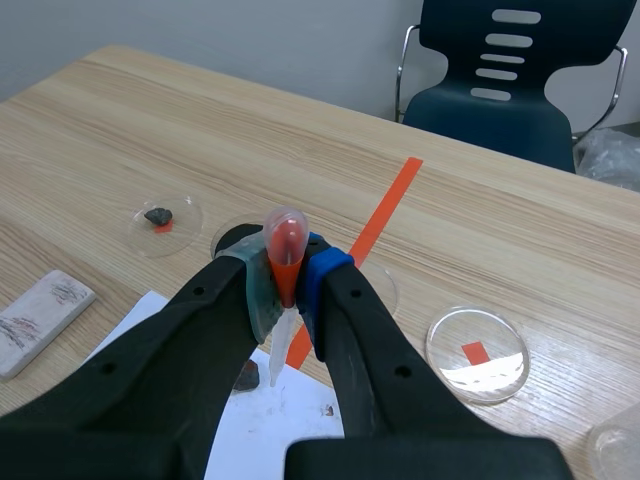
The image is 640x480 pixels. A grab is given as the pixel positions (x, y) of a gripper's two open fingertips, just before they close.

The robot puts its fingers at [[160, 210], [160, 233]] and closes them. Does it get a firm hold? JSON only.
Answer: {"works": true}

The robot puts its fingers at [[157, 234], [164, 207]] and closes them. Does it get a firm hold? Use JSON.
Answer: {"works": true}

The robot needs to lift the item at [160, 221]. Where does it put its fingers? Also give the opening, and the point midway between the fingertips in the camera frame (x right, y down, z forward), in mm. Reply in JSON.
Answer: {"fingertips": [[145, 208], [178, 230]], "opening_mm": 62, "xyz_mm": [-198, -23, 470]}

